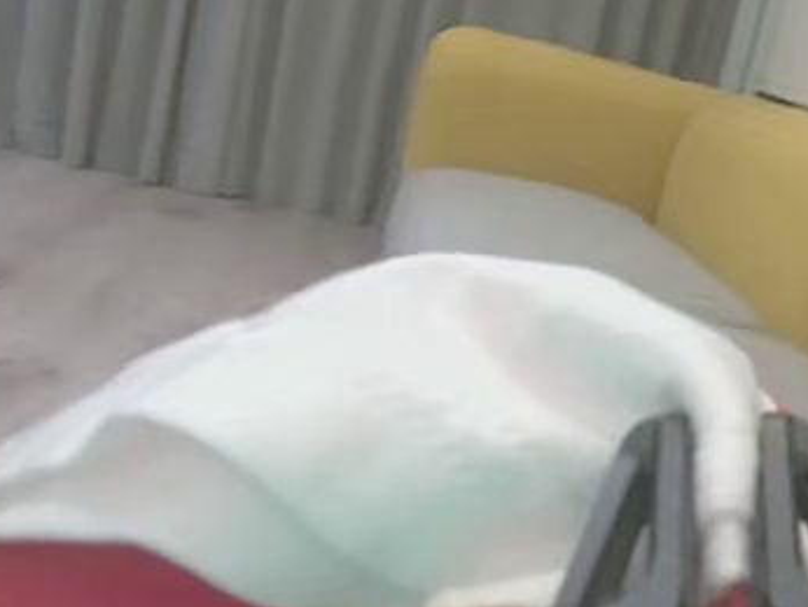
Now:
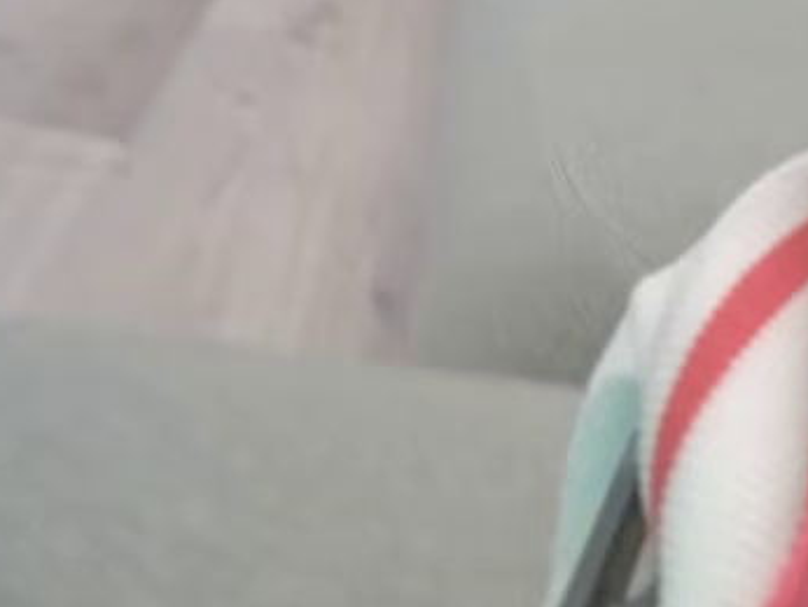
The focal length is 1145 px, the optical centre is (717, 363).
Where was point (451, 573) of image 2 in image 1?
out of view
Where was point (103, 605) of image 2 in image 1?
out of view
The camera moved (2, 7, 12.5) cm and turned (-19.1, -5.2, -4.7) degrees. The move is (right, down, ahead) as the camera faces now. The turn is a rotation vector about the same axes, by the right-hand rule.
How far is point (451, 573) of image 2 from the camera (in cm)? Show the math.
Match in image 1: out of view, so can't triangulate
Depth by eye ≈ 22.5 cm
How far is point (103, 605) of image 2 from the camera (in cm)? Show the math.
Match in image 1: out of view, so can't triangulate
Depth by eye ≈ 19.5 cm
